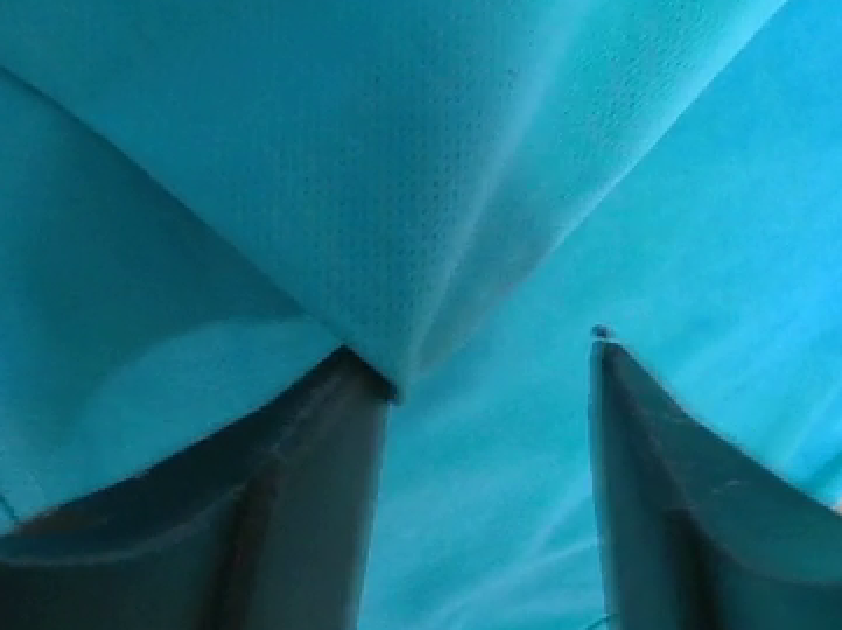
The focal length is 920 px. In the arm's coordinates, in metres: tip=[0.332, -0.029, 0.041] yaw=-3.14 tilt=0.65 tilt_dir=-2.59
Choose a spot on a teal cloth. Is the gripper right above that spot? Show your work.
Teal cloth: pixel (794, 33)
Going straight down, the gripper lands at: (452, 322)
Gap right in the image ≈ 0.096 m
Gap up in the image ≈ 0.029 m
Image right, in the arm's axes = (cos(yaw), sin(yaw)) = (cos(-3.14), sin(-3.14)) = (-1.000, -0.002)
Image up, in the arm's axes = (-sin(yaw), cos(yaw)) = (0.002, -1.000)
Move = gap right × image right + gap up × image up = 0.096 × (-1.000, -0.002) + 0.029 × (0.002, -1.000) = (-0.096, -0.029) m
Target = tip + move = (0.332, -0.029) + (-0.096, -0.029) = (0.236, -0.058) m
Length of the move = √((-0.096)² + (-0.029)²) = 0.100 m
Lined up (within 0.02 m)? 0.100 ≥ 0.02, so no
